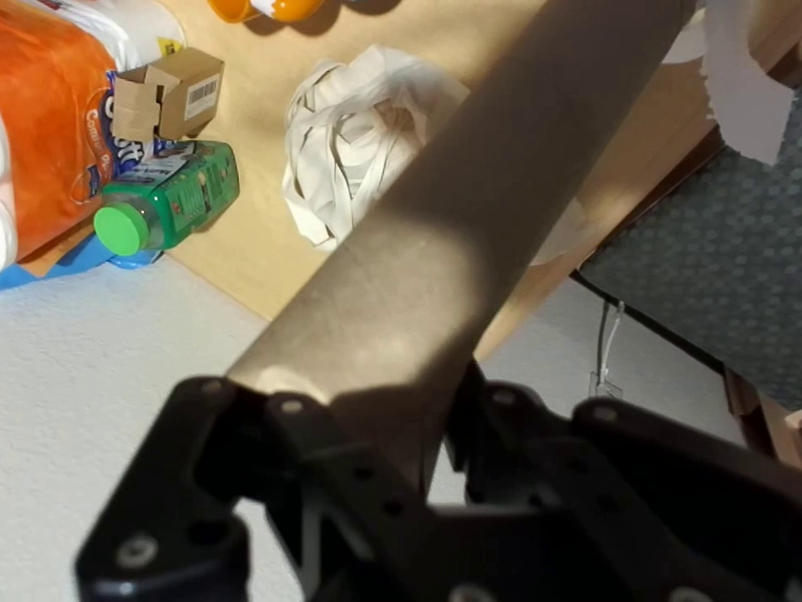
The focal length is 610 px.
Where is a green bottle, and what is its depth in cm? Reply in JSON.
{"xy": [187, 196], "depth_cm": 69.9}
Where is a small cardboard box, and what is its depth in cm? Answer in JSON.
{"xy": [190, 93], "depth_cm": 68.6}
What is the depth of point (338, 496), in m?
0.092
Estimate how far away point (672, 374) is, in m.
1.329
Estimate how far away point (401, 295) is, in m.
0.138
